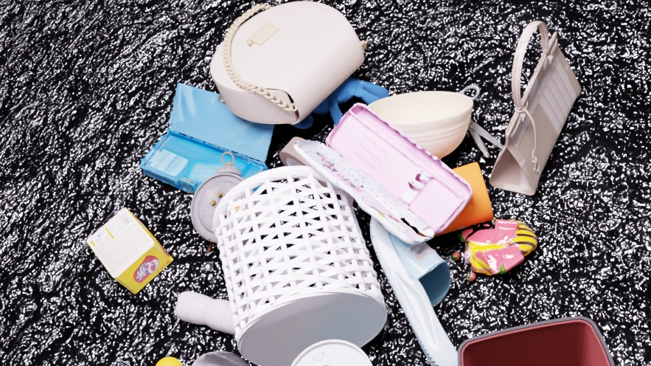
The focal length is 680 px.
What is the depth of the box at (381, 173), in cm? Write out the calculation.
Edge pixels: (331, 130), (449, 224)
Real size ~ 18.5 cm
Size in the image = sqrt((449 - 331)**2 + (224 - 130)**2) = 151 px
Depth = focal length * real size / size in the image = 680 * 18.5 / 151 = 83.3 cm
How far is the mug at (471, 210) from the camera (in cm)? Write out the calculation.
Edge pixels: (437, 233), (493, 216)
Real size ~ 7.8 cm
Size in the image = sqrt((493 - 437)**2 + (233 - 216)**2) = 59 px
Depth = focal length * real size / size in the image = 680 * 7.8 / 59 = 89.9 cm
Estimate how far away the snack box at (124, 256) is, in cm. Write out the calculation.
Edge pixels: (104, 224), (152, 278)
Real size ~ 11.5 cm
Size in the image = sqrt((152 - 104)**2 + (278 - 224)**2) = 72 px
Depth = focal length * real size / size in the image = 680 * 11.5 / 72 = 108.6 cm
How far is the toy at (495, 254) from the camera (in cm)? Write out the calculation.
Edge pixels: (462, 258), (536, 235)
Real size ~ 9.7 cm
Size in the image = sqrt((536 - 462)**2 + (258 - 235)**2) = 77 px
Depth = focal length * real size / size in the image = 680 * 9.7 / 77 = 85.7 cm
